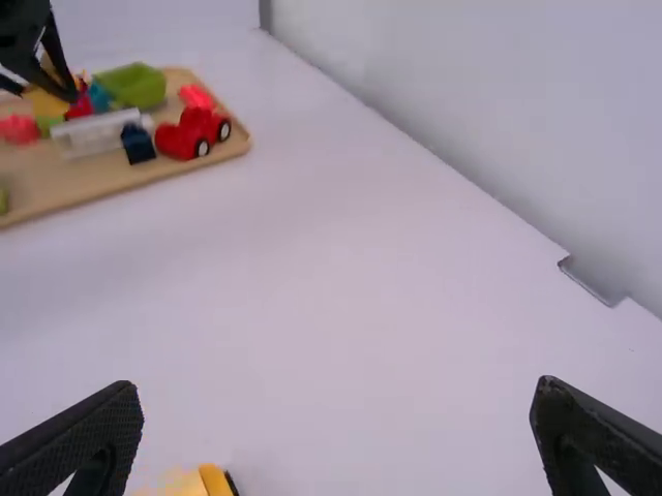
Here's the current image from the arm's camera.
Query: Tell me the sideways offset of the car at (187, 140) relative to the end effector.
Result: Best guess: 17.3 centimetres left.
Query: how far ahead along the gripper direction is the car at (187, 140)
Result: About 41.5 centimetres, forward only.
